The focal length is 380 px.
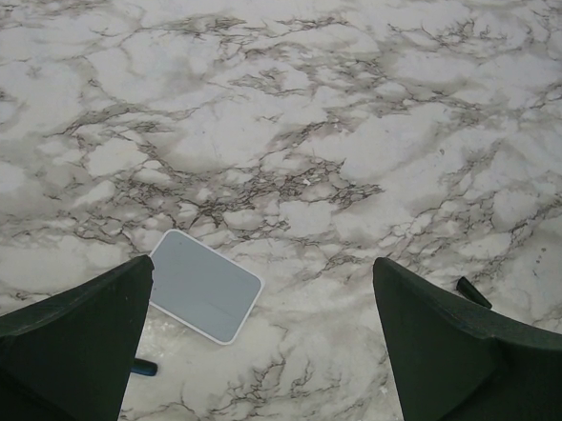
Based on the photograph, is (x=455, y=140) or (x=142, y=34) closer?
(x=142, y=34)

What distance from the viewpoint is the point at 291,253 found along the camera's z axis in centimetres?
38.0

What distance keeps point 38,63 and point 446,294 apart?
46.8 centimetres

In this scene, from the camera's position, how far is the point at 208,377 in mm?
323

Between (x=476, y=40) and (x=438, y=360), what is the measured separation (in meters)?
0.606

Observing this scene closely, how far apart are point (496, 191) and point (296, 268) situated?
0.911 ft

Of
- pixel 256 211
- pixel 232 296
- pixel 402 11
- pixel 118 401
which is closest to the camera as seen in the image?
pixel 118 401

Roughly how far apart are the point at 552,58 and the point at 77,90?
668 millimetres

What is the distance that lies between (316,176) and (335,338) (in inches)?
6.81

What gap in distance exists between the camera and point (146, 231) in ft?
1.179

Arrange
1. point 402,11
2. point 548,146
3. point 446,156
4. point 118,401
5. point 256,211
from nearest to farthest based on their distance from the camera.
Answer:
1. point 118,401
2. point 256,211
3. point 446,156
4. point 548,146
5. point 402,11

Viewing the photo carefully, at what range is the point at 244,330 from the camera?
344mm

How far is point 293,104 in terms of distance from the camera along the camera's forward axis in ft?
1.472

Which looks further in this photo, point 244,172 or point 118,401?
point 244,172

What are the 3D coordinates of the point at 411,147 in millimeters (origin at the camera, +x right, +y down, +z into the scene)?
(160, -78, 460)

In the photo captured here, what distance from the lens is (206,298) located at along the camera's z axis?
1.072 feet

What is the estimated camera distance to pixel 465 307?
9.3 centimetres

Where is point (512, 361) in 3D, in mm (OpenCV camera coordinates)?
(38, 25, 61)

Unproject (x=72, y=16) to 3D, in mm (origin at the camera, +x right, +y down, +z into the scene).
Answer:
(-242, -226, 434)

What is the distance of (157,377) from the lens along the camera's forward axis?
31.6 cm

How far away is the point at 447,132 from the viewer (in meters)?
0.480

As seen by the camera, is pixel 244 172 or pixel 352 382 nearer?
pixel 352 382

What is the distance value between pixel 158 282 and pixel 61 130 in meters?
0.195
